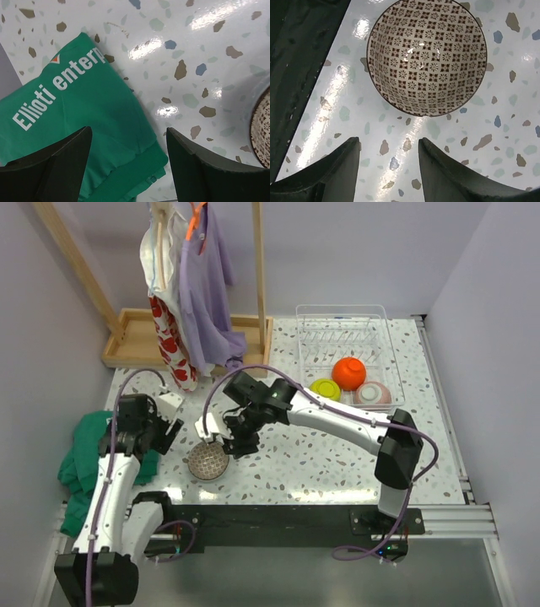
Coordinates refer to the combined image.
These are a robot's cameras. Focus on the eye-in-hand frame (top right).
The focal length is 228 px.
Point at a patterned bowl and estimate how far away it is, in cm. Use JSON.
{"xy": [427, 55], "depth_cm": 26.6}
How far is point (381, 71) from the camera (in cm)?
24.1
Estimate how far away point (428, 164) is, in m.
0.116
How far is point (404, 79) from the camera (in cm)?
26.5
